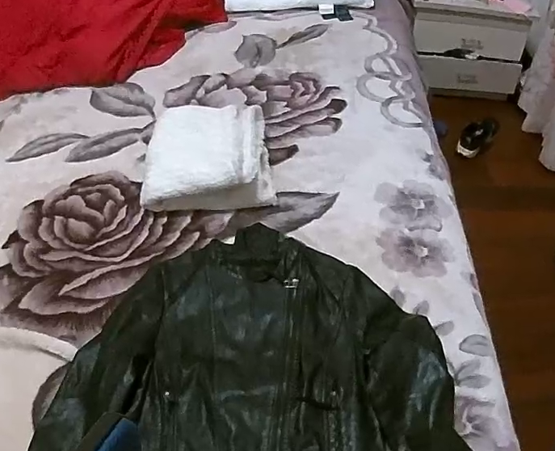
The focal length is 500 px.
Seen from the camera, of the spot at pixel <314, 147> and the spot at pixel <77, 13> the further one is the spot at pixel <77, 13>.
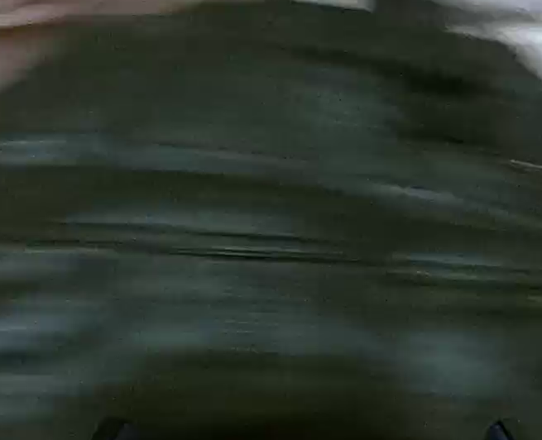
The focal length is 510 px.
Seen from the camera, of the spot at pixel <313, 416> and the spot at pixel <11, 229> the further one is the spot at pixel <11, 229>.
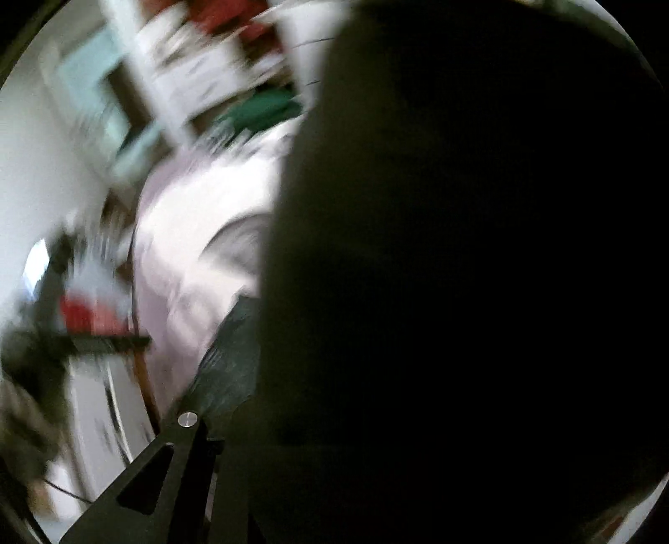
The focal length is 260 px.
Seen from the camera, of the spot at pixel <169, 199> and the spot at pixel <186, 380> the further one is the spot at pixel <169, 199>.
